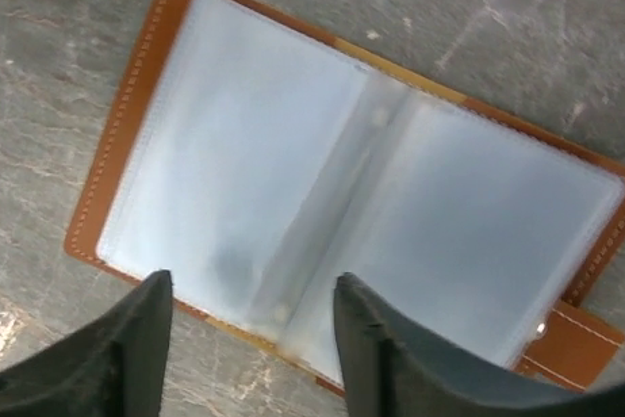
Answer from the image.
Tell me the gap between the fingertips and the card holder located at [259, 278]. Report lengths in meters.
0.025
